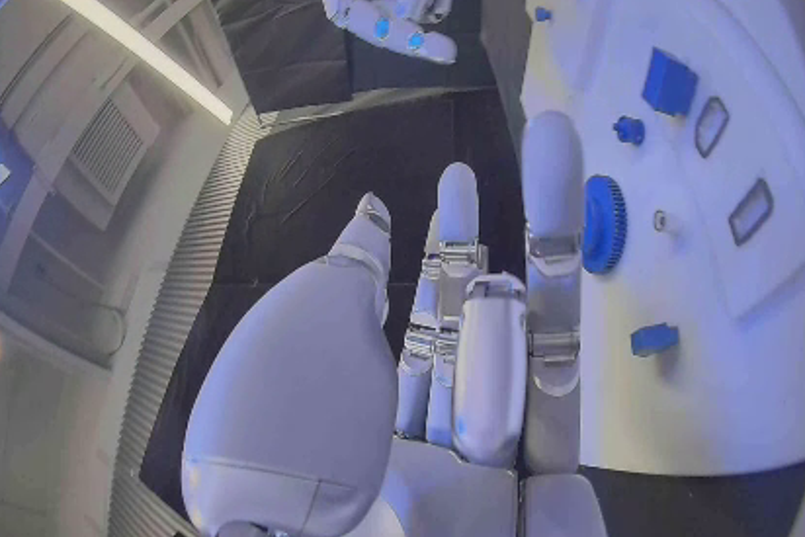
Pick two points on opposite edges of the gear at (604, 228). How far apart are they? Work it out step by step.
Actual size ≈ 5.6 cm
Endpoints: (604, 176), (604, 274)
Size in the image = 274 - 176 = 98 px
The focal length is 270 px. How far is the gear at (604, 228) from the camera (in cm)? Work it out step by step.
Depth = focal length · actual size / size in the image = 270 · 5.6 / 98 = 15.4 cm
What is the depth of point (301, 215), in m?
1.026
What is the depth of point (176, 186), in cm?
161.2
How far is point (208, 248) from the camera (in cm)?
125.8
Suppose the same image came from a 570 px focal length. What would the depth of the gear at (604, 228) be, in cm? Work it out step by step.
Depth = focal length · actual size / size in the image = 570 · 5.6 / 98 = 32.6 cm
